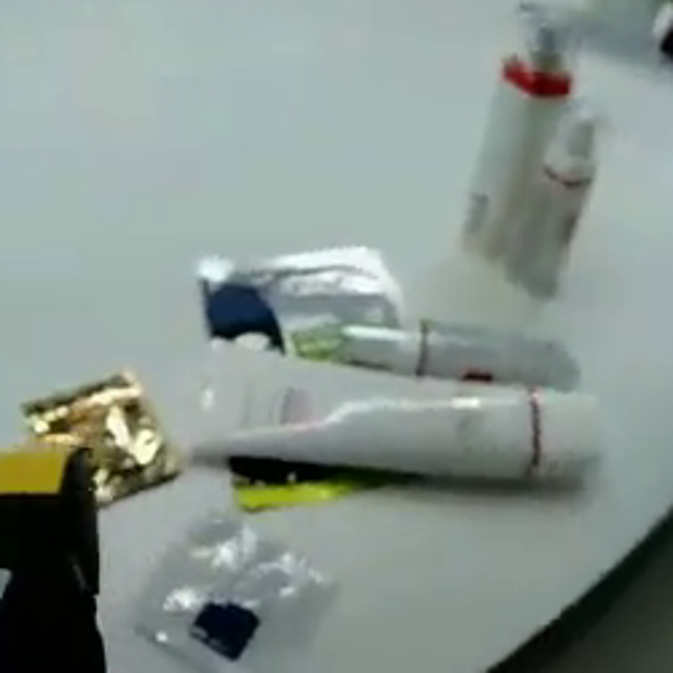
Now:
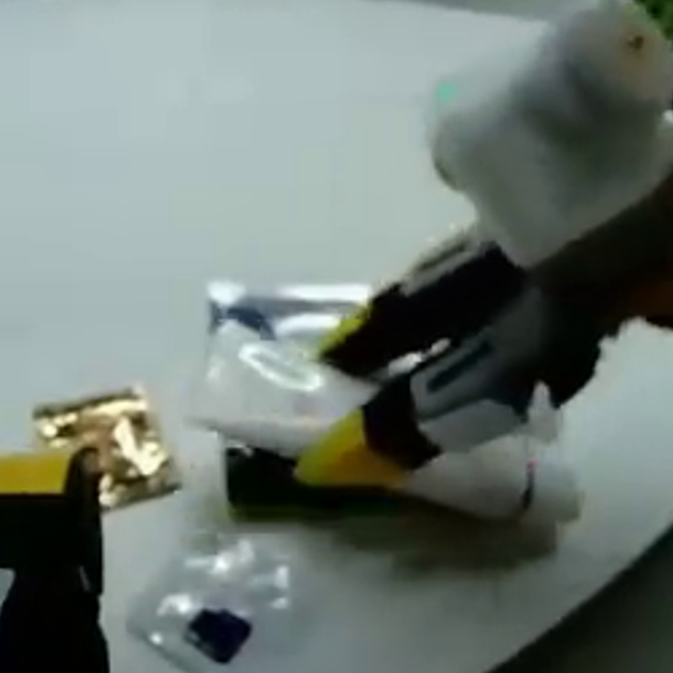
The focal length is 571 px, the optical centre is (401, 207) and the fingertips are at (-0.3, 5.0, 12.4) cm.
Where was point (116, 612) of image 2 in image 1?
[119, 610]
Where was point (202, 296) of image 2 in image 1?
[192, 275]
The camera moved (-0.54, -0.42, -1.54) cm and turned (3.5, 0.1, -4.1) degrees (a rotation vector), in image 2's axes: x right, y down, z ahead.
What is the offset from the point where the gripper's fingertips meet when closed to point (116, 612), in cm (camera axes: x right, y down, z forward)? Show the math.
Match in image 1: (119, 610)
Lens distortion: too large to triangulate
Estimated depth ≈ 16.2 cm
Right of the camera ≈ -11.3 cm
Down from the camera ≈ 16.1 cm
From the fingertips = (right, down, depth) - fingertips = (-11.3, 16.1, 16.2) - (-0.3, 5.0, 12.4) = (-11.0, 11.1, 3.8) cm
Is that point where the fingertips would close? no
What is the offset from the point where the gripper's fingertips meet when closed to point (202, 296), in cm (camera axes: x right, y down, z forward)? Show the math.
Match in image 1: (192, 275)
Lens distortion: small
Without the rotation = (192, 275) rotated by (-3.5, -0.1, 4.1) degrees = (183, 295)
Shift in x = 183 - 202 = -19 px
Pixels from centre = 183 - 401 = -218 px
Depth = (focal length · move right - pixels from centre · move ahead) / shift = (571 · (-0.54) - (-218) · (-1.54)) / (-19) = (-308.34 - 335.72) / (-19) = -644.06 / (-19) = 33.9 cm
Right of the camera ≈ -12.5 cm
Down from the camera ≈ 5.6 cm
From the fingertips = (right, down, depth) - fingertips = (-12.5, 5.6, 33.9) - (-0.3, 5.0, 12.4) = (-12.2, 0.6, 21.5) cm
Is that point where the fingertips would close? no
